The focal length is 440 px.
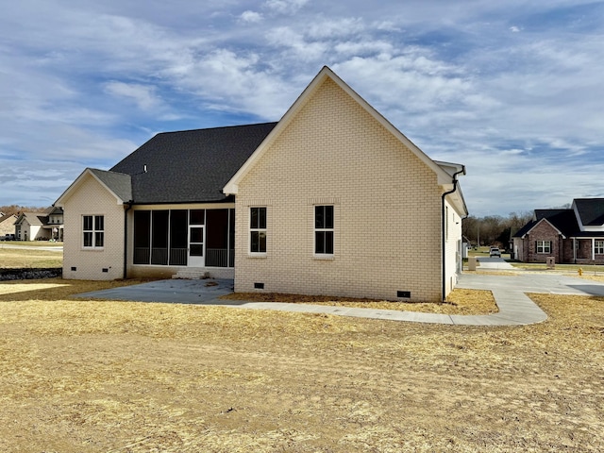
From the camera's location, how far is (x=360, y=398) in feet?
18.6

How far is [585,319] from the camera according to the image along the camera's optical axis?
11.7 m

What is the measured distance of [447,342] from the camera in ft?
29.1

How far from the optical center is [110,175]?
74.1 ft

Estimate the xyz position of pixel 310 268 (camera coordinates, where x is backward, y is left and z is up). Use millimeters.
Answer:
(-15328, -278, -1456)

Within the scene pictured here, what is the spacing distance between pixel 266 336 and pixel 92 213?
1635 centimetres

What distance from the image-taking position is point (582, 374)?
687cm

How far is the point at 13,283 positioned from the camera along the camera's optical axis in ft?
65.8

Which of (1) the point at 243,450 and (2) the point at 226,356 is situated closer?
(1) the point at 243,450

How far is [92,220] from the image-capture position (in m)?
22.4

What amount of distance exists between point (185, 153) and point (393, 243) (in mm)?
14493

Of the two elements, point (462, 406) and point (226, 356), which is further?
point (226, 356)

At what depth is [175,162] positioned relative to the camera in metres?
23.8

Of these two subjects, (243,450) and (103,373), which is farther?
(103,373)

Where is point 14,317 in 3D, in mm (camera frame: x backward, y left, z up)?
(-11438, 7434, -2356)

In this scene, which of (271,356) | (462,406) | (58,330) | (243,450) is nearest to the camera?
(243,450)

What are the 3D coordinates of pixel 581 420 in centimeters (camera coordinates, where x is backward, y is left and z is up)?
(-503, -318, -221)

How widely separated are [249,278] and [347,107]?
276 inches

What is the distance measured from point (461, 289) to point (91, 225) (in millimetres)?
18057

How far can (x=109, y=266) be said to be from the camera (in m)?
21.9

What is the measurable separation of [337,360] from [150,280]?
1528cm

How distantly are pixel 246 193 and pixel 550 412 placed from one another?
1261 cm

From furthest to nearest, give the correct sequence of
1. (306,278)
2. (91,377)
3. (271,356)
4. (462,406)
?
(306,278) > (271,356) > (91,377) > (462,406)
